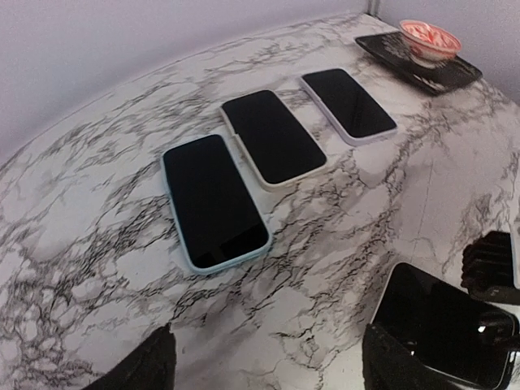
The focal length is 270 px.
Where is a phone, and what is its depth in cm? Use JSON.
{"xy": [223, 231], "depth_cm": 23.3}
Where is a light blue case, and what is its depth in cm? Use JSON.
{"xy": [203, 271], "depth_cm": 21.4}
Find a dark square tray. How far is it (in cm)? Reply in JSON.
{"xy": [456, 73], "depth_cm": 37.8}
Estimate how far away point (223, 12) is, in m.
0.44
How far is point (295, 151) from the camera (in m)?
0.28
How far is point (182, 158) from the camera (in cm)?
28.3
